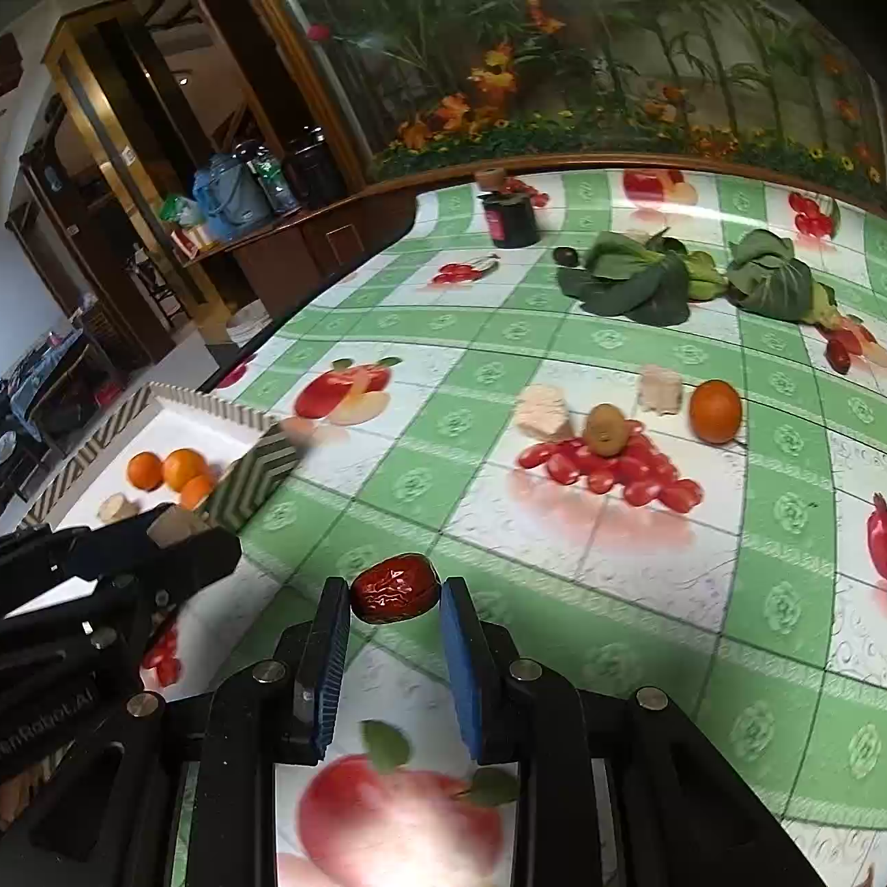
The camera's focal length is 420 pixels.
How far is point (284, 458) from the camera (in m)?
0.263
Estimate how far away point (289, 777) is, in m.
0.142
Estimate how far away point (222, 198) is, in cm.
122.5
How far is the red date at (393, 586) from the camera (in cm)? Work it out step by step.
Physical span ≈ 1.9 cm
Opposite edges: (386, 558), (403, 621)
Apparent span = √((403 − 386)² + (621 − 558)²) = 65 px
Depth = focal length × physical span ÷ apparent span = 420 × 1.9 ÷ 65 = 12.3 cm
